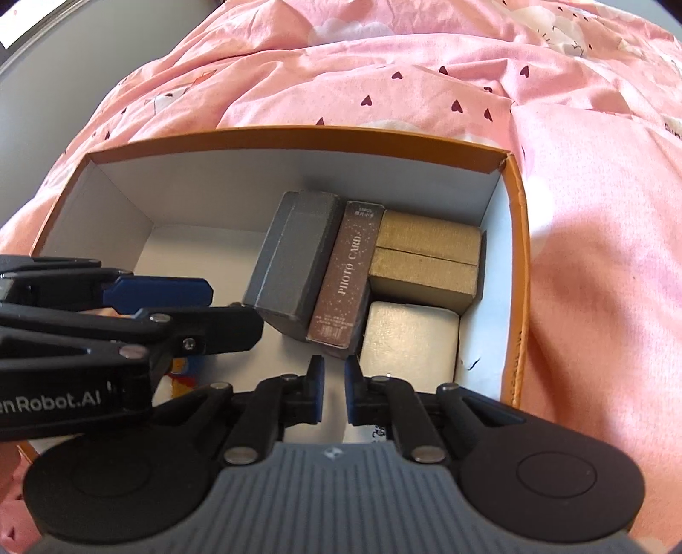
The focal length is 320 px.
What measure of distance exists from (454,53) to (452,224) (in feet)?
0.862

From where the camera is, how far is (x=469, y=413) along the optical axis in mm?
74

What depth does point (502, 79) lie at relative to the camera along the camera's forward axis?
0.833ft

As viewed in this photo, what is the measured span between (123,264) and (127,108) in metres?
0.285

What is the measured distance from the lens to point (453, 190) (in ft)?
0.520

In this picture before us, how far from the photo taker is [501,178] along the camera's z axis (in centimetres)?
13.4

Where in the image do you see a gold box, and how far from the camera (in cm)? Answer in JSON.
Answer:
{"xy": [426, 255], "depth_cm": 17.0}

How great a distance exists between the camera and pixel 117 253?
0.243 m

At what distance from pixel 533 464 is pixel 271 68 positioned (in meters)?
0.460

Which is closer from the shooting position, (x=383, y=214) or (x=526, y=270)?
(x=526, y=270)

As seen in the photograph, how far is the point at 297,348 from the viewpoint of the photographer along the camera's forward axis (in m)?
0.218

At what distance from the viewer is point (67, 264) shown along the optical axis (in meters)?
0.114

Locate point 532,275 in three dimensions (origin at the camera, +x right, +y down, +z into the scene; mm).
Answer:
(116, -7, 164)

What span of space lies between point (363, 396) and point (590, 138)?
0.210m

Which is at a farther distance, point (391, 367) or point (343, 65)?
point (343, 65)

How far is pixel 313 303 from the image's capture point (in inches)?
6.58

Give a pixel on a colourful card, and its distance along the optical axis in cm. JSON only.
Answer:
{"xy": [181, 379], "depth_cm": 18.2}

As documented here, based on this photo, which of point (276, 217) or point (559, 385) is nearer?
point (559, 385)

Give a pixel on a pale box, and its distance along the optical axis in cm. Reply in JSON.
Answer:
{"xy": [408, 336], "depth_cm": 18.5}

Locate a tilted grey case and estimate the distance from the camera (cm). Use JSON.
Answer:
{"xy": [294, 260], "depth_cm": 16.3}

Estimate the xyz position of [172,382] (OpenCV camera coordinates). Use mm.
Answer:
(-104, 60, 177)

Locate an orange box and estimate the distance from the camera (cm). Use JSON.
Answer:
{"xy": [298, 132], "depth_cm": 14.6}
